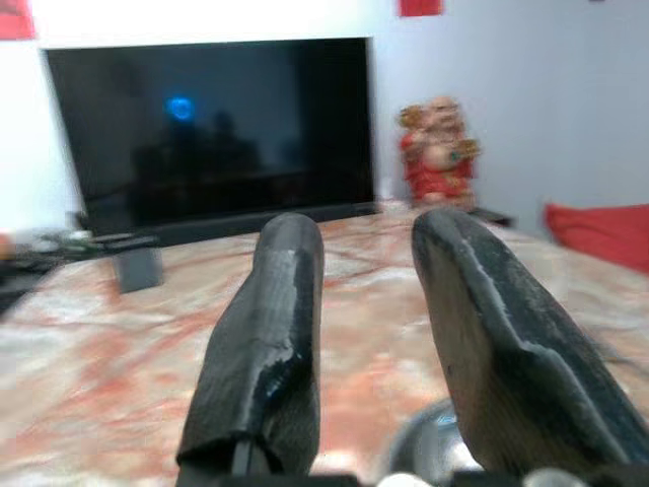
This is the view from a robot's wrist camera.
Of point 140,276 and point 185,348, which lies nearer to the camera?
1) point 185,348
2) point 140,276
1
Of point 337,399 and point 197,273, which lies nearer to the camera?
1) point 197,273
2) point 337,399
2
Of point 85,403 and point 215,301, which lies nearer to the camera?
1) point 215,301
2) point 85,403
2
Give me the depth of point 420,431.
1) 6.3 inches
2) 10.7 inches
2
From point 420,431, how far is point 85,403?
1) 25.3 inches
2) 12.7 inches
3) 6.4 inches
2
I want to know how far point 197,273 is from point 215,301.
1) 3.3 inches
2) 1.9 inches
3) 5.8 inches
3
